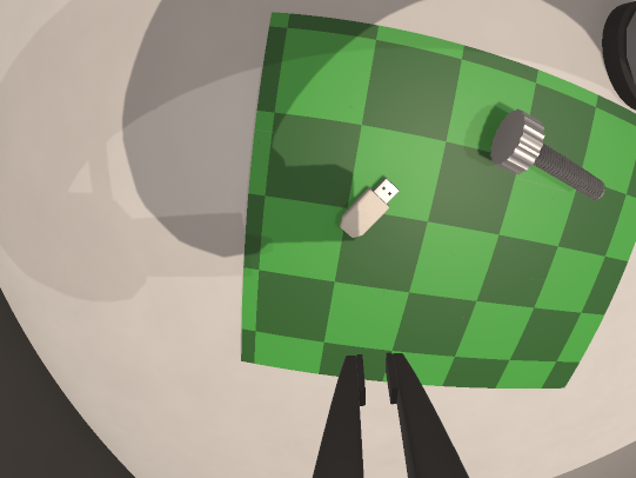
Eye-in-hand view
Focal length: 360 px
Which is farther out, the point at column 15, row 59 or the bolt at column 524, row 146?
The point at column 15, row 59 is further away.
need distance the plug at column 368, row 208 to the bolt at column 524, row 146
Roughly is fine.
Straight line: 104 millimeters.
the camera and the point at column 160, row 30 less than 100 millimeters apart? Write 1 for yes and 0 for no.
0
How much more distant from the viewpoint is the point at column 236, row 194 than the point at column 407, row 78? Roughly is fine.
Roughly 38 millimeters.
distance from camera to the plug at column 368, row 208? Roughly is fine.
Its depth is about 226 millimeters.
